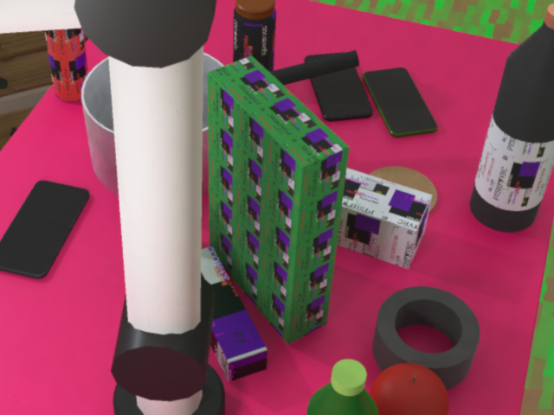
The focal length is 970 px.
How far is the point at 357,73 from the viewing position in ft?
4.85

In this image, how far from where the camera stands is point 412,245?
1.19 metres

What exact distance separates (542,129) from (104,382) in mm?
581

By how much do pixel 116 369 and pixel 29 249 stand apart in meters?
0.34

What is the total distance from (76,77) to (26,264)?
1.066ft

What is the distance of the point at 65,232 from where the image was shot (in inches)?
48.20

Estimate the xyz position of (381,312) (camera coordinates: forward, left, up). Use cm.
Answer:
(110.5, -11.8, -11.9)

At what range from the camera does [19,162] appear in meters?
1.32

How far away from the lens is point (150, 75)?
68.3 centimetres

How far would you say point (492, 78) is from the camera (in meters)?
1.50

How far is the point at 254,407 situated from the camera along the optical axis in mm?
1065

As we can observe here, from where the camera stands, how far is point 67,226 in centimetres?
123.1

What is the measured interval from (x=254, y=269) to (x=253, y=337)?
8.3 cm

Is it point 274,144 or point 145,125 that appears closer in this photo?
point 145,125

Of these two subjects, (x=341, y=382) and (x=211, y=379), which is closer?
(x=341, y=382)

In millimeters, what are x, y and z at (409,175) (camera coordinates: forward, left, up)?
(1329, -181, 43)

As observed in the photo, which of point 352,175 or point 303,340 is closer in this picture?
point 303,340
